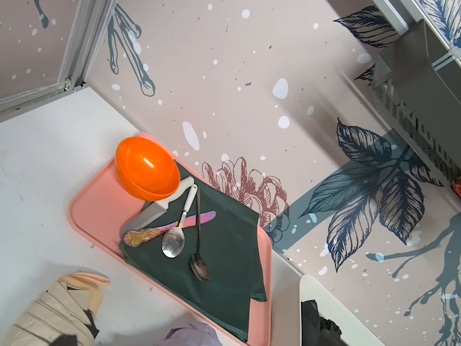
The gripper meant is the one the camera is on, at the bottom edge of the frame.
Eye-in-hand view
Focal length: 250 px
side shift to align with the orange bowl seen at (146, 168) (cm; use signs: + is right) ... -8.7
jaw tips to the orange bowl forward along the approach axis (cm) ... 34.4
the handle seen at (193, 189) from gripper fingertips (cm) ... 41.8
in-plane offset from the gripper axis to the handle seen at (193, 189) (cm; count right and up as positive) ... [-0.9, -11.9]
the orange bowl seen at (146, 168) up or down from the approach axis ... down
